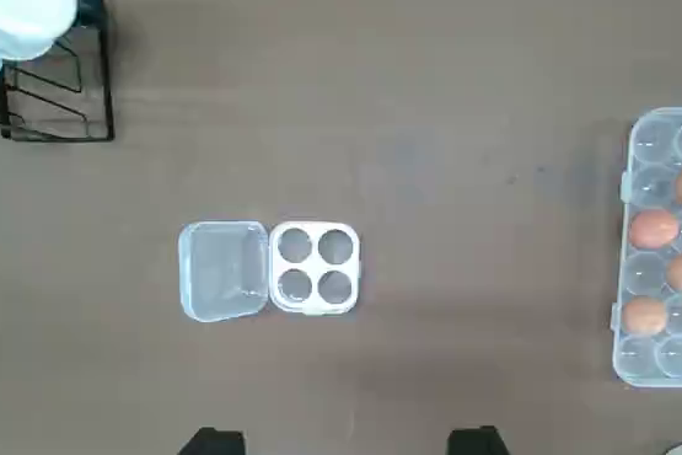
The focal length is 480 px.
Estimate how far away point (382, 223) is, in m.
0.56
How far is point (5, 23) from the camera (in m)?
0.42
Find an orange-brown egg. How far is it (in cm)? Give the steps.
Position in the image: (644, 316)
Edges: (644, 298), (644, 336)
Span in the image = 336 - 298 = 38 px
Actual span ~ 4.2 cm
Distance from the camera = focal length * actual span / span in the image = 480 * 4.2 / 38 = 53.1 cm
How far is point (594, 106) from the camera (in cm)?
52.7
